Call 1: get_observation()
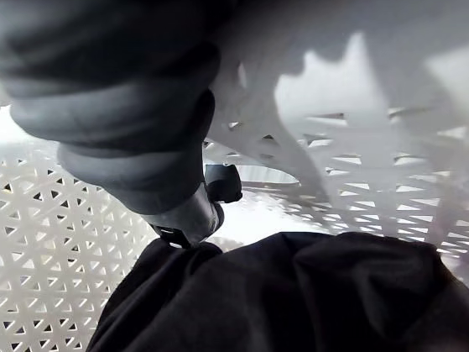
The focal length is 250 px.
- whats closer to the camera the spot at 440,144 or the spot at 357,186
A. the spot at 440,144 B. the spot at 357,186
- A
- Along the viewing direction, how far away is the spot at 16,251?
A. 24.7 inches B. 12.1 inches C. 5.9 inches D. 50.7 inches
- C
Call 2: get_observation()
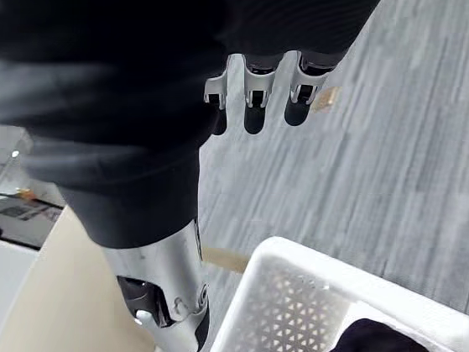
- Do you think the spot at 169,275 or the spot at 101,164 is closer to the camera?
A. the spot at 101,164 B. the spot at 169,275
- A
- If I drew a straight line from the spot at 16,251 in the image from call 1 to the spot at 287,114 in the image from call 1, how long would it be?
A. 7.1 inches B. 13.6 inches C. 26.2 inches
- A
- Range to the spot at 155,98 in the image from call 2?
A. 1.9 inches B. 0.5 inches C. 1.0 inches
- A
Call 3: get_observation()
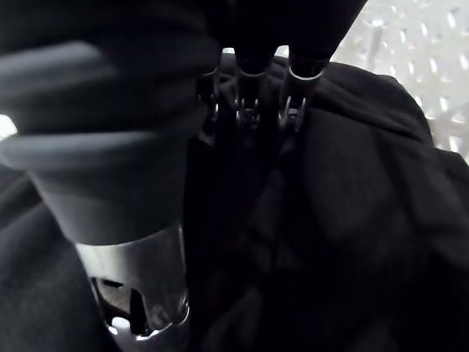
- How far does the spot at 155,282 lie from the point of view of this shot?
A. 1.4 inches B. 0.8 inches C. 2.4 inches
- C
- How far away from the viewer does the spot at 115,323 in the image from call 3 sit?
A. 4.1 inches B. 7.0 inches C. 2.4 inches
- C
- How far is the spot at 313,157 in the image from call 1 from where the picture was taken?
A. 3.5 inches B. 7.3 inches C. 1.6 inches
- A
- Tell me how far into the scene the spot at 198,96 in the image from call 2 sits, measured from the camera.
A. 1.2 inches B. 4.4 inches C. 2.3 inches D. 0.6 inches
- C
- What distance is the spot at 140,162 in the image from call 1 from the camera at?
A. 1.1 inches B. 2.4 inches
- B
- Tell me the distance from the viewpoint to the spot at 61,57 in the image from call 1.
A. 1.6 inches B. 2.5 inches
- A
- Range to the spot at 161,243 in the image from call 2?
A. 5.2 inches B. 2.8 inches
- B
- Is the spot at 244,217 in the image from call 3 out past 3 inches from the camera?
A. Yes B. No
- A
